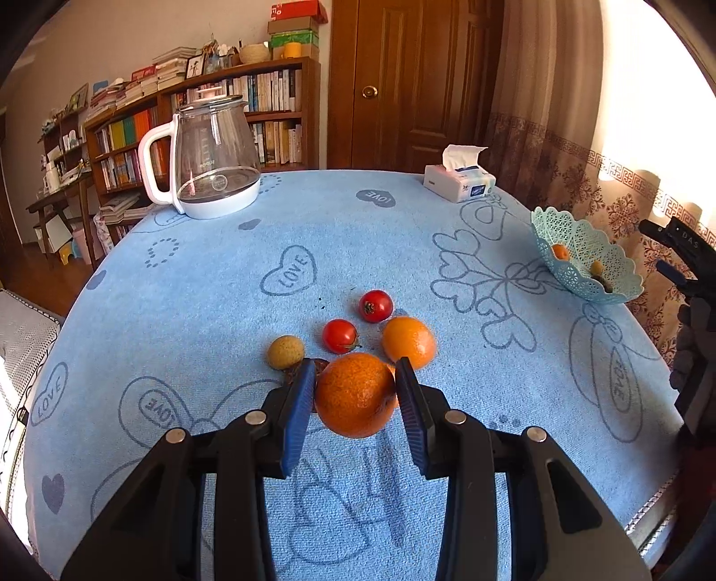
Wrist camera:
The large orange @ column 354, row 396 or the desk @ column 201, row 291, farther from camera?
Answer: the desk
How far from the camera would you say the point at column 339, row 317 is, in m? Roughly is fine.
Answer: 0.25m
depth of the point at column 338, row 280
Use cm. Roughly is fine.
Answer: 28cm
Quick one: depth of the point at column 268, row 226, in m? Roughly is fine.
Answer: 0.35m
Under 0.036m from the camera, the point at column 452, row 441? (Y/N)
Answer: N
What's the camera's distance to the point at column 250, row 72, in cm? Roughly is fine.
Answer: 88cm
